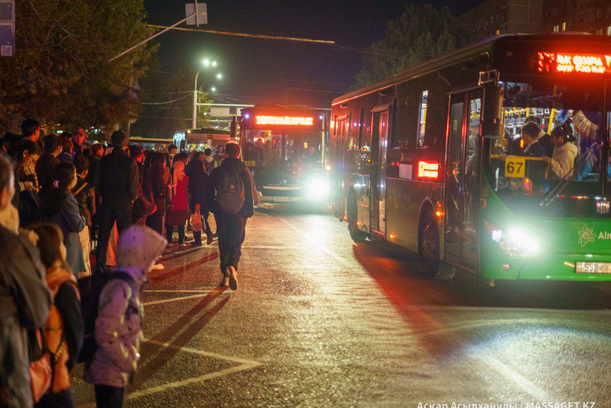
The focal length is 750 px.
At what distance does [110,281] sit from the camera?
3802mm

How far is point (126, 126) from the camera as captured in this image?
50.4 m

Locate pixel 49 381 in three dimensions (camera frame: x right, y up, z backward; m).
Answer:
(-1.20, -0.83, -3.47)

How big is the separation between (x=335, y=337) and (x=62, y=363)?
4.03 m

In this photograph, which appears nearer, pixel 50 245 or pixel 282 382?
pixel 50 245

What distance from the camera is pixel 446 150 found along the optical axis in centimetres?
994

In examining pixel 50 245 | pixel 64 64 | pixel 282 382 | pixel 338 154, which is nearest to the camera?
pixel 50 245

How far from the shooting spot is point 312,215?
23.0m

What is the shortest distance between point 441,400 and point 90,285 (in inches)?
102

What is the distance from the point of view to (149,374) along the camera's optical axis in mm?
5915

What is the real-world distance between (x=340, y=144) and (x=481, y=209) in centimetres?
902

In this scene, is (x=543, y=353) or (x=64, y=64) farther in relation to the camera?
(x=64, y=64)

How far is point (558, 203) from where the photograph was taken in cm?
871

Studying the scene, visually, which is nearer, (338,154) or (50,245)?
(50,245)

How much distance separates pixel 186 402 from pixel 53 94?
21.0 meters

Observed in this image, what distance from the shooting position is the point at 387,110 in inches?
519

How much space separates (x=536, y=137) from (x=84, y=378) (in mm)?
6358

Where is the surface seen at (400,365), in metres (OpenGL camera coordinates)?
(0.79, -1.36, -6.27)

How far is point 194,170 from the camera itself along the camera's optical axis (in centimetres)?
1423

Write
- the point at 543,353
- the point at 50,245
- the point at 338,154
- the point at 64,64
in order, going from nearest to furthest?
the point at 50,245
the point at 543,353
the point at 338,154
the point at 64,64

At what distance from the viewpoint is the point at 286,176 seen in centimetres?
2416

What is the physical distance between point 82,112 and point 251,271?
72.5ft

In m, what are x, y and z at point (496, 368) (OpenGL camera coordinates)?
(1.58, -1.36, -6.20)
